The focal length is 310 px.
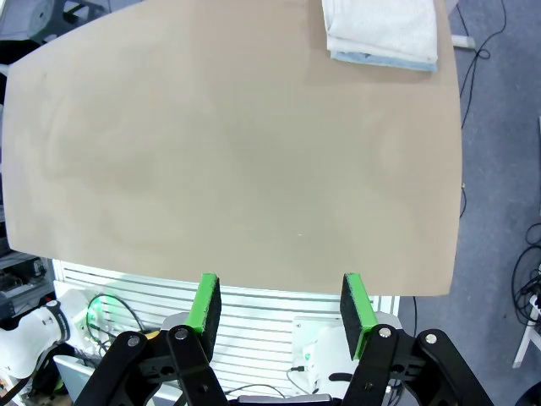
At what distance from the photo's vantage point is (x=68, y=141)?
604 millimetres

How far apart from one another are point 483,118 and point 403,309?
1.000 metres

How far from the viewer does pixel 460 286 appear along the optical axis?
1278mm

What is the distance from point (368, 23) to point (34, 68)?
86.3 cm

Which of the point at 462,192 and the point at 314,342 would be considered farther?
the point at 462,192

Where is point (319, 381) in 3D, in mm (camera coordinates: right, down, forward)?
(88, 321, 504)

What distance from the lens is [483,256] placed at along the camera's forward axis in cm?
123.2

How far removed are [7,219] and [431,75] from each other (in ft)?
3.824

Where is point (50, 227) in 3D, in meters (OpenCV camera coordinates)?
(-0.578, 0.049, 0.652)

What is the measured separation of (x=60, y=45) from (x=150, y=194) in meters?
0.515

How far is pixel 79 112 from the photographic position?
1.924ft

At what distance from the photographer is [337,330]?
63.7 cm

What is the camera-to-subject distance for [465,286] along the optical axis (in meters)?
1.272

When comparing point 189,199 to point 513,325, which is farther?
point 513,325

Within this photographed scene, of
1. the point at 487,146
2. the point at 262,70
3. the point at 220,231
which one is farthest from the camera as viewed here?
the point at 487,146

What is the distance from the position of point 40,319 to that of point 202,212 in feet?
1.983

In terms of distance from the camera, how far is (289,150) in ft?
1.638

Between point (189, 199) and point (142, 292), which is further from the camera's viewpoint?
point (142, 292)

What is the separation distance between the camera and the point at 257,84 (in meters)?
0.495

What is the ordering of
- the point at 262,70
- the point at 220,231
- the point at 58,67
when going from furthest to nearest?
the point at 58,67
the point at 220,231
the point at 262,70

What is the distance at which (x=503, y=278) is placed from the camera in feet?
3.987

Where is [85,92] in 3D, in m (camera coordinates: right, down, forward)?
(-0.427, -0.267, 0.577)

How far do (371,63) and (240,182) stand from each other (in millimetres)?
301
